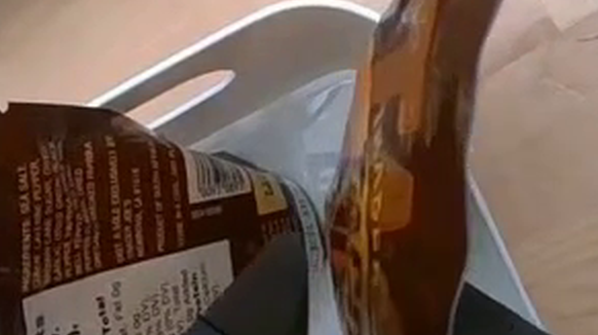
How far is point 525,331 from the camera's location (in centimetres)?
7.1

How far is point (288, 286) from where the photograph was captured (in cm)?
8.3

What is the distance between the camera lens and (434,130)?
6.6 centimetres

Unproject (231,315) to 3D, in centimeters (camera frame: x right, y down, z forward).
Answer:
(-0.8, 1.6, 7.4)

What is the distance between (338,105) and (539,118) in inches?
2.29

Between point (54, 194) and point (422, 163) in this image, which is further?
point (54, 194)

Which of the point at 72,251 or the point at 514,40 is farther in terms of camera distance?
the point at 514,40

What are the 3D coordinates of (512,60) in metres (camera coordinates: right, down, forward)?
(0.062, -0.031, 0.196)

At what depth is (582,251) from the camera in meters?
0.198

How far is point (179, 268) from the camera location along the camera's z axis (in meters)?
0.148

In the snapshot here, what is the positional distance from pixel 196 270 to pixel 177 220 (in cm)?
1.3

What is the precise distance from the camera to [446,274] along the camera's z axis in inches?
2.58

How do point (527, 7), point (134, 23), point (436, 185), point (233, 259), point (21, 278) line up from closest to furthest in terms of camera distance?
point (436, 185)
point (21, 278)
point (233, 259)
point (527, 7)
point (134, 23)

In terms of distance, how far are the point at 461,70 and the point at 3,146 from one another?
0.078 metres

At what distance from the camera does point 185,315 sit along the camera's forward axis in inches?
5.86

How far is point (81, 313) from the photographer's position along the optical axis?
124 millimetres

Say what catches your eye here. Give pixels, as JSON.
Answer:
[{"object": "brown packet", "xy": [409, 185]}]
